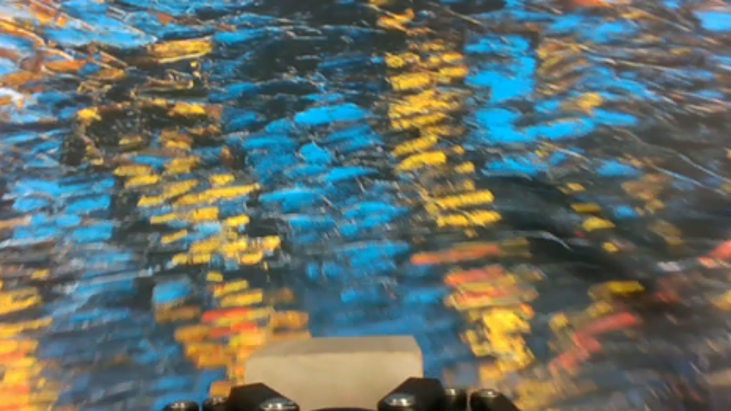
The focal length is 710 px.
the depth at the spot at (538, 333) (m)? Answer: around 0.397m
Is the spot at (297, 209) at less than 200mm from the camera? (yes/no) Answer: no
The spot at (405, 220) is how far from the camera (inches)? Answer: around 15.5in
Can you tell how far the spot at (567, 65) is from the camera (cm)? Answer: around 39.3cm
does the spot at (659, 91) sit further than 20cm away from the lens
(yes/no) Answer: yes
